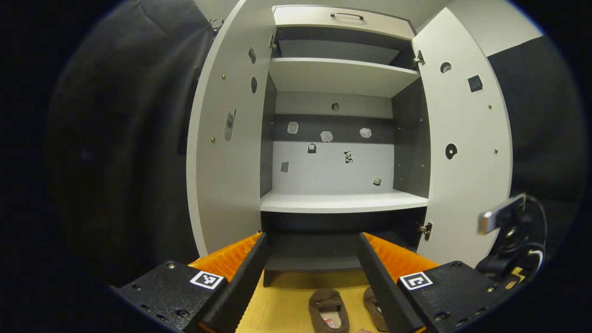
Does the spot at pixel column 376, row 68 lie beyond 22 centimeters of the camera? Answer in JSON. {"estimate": true}
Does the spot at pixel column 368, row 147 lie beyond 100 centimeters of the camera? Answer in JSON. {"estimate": false}
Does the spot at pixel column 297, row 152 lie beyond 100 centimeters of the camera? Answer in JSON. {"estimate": false}
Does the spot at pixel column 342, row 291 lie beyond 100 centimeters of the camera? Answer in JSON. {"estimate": false}
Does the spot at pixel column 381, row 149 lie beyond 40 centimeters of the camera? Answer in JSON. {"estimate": true}
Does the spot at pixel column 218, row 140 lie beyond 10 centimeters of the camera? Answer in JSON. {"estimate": true}
